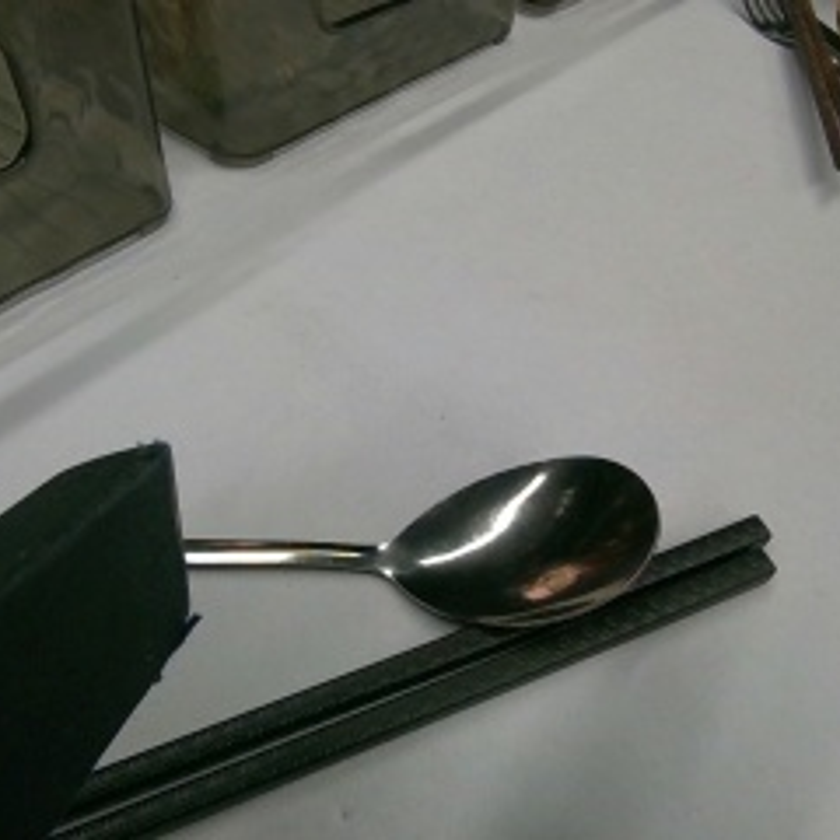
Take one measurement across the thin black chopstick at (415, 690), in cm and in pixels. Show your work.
Actual size ≈ 1.2 cm
Edge pixels: (401, 654), (427, 719)
Apparent size = √((427 − 401)² + (719 − 654)²) = 70 px
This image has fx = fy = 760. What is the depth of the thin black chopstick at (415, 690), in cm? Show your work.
Distance = focal length × actual size ÷ apparent size = 760 × 1.2 ÷ 70 = 13.0 cm
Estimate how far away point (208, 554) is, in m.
0.146
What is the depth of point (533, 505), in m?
0.149
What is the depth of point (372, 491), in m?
0.161
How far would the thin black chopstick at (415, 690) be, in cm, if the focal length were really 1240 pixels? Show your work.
Distance = focal length × actual size ÷ apparent size = 1240 × 1.2 ÷ 70 = 21.3 cm
